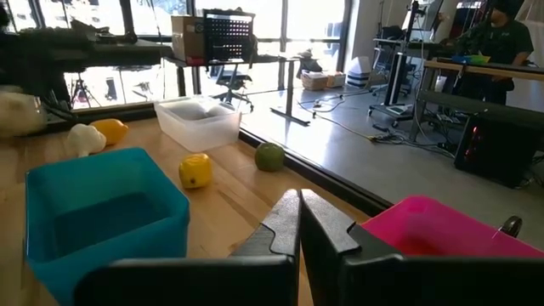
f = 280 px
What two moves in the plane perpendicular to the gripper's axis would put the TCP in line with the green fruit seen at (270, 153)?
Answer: To line the gripper up with the green fruit seen at (270, 153) in its own frame, it should move 23 mm left and 108 mm down.
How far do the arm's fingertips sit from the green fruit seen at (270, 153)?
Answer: Around 356 mm to the green fruit seen at (270, 153).
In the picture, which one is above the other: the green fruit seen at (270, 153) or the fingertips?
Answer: In the picture, the green fruit seen at (270, 153) is above the fingertips.
